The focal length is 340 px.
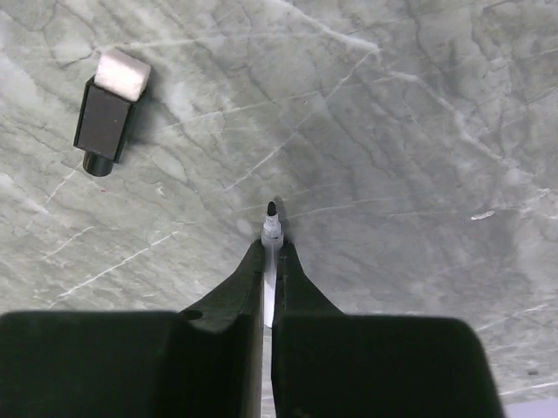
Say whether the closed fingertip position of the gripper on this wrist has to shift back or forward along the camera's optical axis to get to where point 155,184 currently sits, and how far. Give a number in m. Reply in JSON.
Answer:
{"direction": "back", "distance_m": 0.024}

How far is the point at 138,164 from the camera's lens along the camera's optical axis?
119mm

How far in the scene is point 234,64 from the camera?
96 millimetres

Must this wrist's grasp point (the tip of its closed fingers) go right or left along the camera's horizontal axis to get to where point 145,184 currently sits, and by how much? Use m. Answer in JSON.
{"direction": "left", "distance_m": 0.046}

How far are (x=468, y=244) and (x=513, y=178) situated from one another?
3.6 cm

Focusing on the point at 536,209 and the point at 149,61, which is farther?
the point at 536,209

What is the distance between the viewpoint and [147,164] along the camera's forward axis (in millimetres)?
119

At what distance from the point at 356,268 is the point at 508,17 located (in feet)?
0.358

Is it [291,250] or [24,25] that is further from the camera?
[291,250]

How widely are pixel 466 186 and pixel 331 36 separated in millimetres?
75

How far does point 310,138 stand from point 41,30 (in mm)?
80

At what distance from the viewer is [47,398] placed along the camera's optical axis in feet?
0.096

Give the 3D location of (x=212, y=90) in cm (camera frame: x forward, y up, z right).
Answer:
(10.0, 3.4, -2.2)

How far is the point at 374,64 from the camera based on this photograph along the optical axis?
0.095 metres

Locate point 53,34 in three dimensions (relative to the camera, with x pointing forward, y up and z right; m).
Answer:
(0.090, 0.046, -0.062)

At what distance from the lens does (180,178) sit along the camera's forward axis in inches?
4.86

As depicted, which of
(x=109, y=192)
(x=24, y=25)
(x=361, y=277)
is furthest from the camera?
(x=361, y=277)

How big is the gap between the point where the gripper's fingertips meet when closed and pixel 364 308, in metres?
0.070

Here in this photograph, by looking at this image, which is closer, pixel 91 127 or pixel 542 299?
pixel 91 127

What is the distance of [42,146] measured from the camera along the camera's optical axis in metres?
0.114

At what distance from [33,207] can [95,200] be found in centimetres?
2.6

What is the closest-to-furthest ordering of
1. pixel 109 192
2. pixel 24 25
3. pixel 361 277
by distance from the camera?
pixel 24 25
pixel 109 192
pixel 361 277

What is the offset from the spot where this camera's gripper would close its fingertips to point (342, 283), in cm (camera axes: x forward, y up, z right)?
(1.9, -1.9, 3.3)

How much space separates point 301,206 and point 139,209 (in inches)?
2.49

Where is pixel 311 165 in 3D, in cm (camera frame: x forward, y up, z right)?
(11.9, 1.4, 0.9)

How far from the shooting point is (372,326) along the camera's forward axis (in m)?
0.033

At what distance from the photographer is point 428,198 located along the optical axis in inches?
5.11
